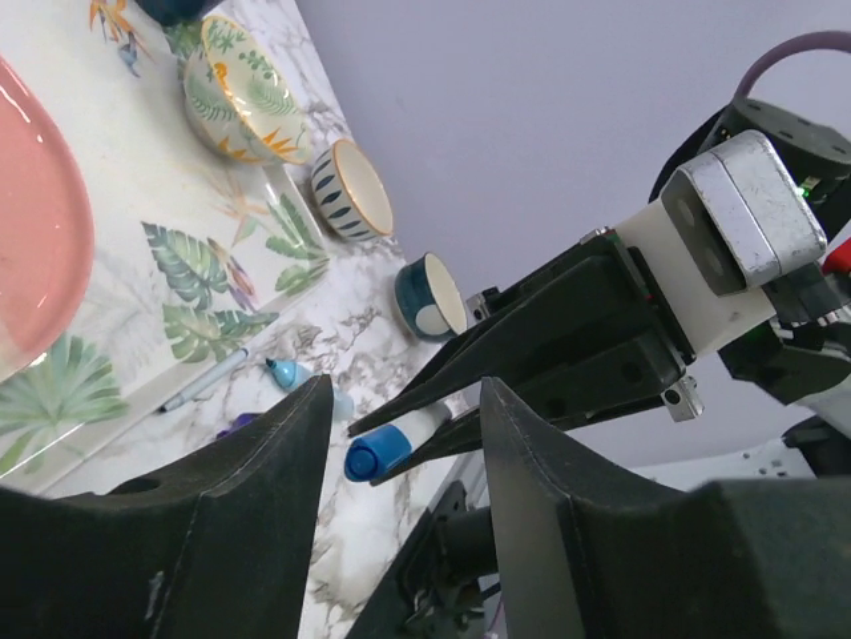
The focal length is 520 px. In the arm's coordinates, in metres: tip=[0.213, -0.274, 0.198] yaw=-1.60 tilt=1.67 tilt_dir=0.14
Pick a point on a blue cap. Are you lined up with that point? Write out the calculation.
Blue cap: at (382, 449)
Spot straight below the gripper: (30, 546)
Error right in the image ≈ 0.011 m
Error up in the image ≈ -0.007 m (measured in the arm's xy plane; from this camera angle, the point appears above the landing spot)
Image right, in the arm's axes = (cos(yaw), sin(yaw)) = (cos(-1.60), sin(-1.60)) = (-0.029, -1.000)
Image up, in the arm's axes = (-sin(yaw), cos(yaw)) = (1.000, -0.029)
Move = error right · image right + error up · image up = 0.011 · (-0.029, -1.000) + (-0.007) · (1.000, -0.029) = (-0.007, -0.011) m
Goal = tip + move = (0.213, -0.274) + (-0.007, -0.011) = (0.206, -0.285) m
Distance to move = √((-0.007)² + (-0.011)²) = 0.013 m
Lined up (within 0.02 m)? 0.013 < 0.02, so yes
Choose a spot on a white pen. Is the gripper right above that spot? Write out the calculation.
White pen: at (237, 356)
Spot straight below the gripper: (30, 546)
Error right in the image ≈ 0.048 m
Error up in the image ≈ 0.155 m
Image right, in the arm's axes = (cos(yaw), sin(yaw)) = (cos(-1.60), sin(-1.60)) = (-0.029, -1.000)
Image up, in the arm's axes = (-sin(yaw), cos(yaw)) = (1.000, -0.029)
Move = error right · image right + error up · image up = 0.048 · (-0.029, -1.000) + 0.155 · (1.000, -0.029) = (0.154, -0.052) m
Goal = tip + move = (0.213, -0.274) + (0.154, -0.052) = (0.367, -0.326) m
Distance to move = √(0.154² + (-0.052)²) = 0.163 m
Lined up (within 0.02 m)? 0.163 ≥ 0.02, so no
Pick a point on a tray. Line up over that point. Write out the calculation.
Tray: at (208, 242)
Spot straight below the gripper: (30, 546)
Error right in the image ≈ -0.009 m (measured in the arm's xy plane; from this camera angle, the point appears right of the landing spot)
Error up in the image ≈ 0.220 m
Image right, in the arm's axes = (cos(yaw), sin(yaw)) = (cos(-1.60), sin(-1.60)) = (-0.029, -1.000)
Image up, in the arm's axes = (-sin(yaw), cos(yaw)) = (1.000, -0.029)
Move = error right · image right + error up · image up = -0.009 · (-0.029, -1.000) + 0.220 · (1.000, -0.029) = (0.220, 0.003) m
Goal = tip + move = (0.213, -0.274) + (0.220, 0.003) = (0.433, -0.271) m
Distance to move = √(0.220² + 0.003²) = 0.220 m
Lined up before moving (within 0.02 m)? 0.220 ≥ 0.02, so no
